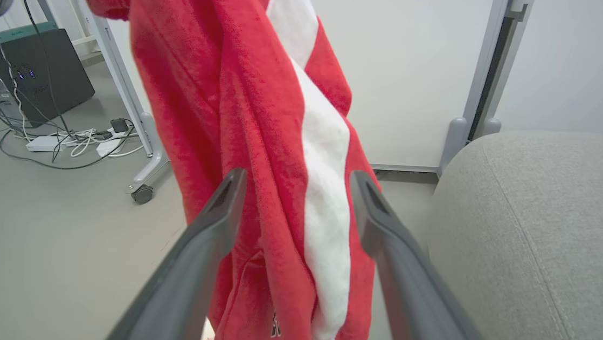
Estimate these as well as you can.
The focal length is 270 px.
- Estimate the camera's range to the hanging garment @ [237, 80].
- 105 mm
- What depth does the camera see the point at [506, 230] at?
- 284 mm
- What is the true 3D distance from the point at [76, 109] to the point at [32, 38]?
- 461 mm
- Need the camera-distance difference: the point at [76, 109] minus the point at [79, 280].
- 1017 mm
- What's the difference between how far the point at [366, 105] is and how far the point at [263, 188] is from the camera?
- 591 mm
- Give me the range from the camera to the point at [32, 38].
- 1335 mm
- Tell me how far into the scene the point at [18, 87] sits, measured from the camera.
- 1293 mm
